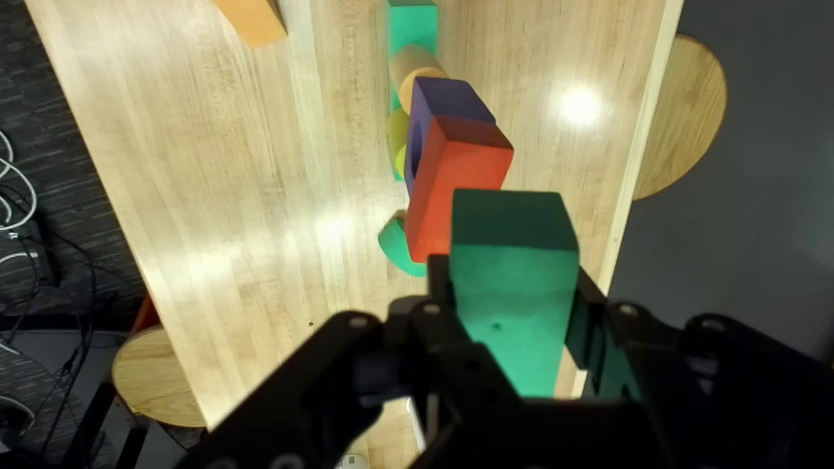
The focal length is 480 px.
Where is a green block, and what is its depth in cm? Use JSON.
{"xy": [412, 30], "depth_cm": 38.1}
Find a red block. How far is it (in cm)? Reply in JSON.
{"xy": [467, 148], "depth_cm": 23.3}
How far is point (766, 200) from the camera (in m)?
1.985
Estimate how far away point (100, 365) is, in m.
1.657
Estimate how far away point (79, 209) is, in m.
1.467
